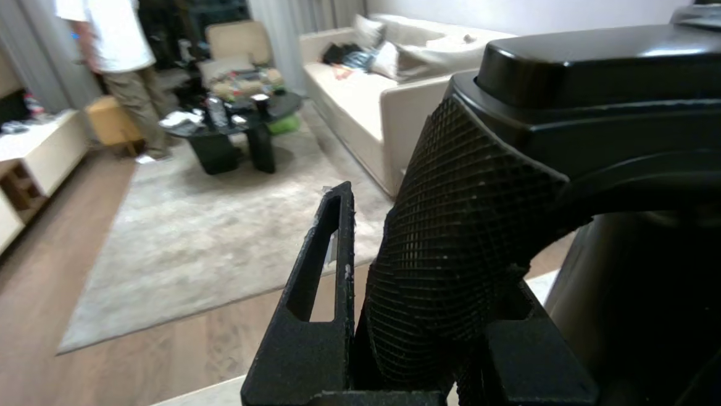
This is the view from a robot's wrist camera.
### Compute the depth of the spot at pixel (153, 259) in camera coordinates. Give it in metres. Roughly is fine. Digits only.
2.1

### Compute the depth of the spot at pixel (46, 20) in camera coordinates. Give it in metres. Roughly is fine. Digits only.
3.4

### Compute the depth of the spot at pixel (171, 185) in camera coordinates. Give it in metres. Roughly is fine. Digits only.
2.9

### Compute the depth of the spot at pixel (122, 189) in camera coordinates. Give it in metres. Roughly is fine. Digits only.
3.0

### Compute the depth of the spot at pixel (39, 250) in camera coordinates. Give it in metres. Roughly is fine. Digits only.
2.4

### Compute the depth of the spot at pixel (167, 342) in camera coordinates. Give it in metres. Roughly is fine. Digits only.
1.6

### I'd like the distance from the camera to the spot at pixel (247, 126). Give it in metres. Roughly is fine. Digits only.
2.5

### The spot at pixel (247, 126) to the spot at pixel (171, 185), how far? Give it in metres. Roughly is fine. Digits only.
0.9

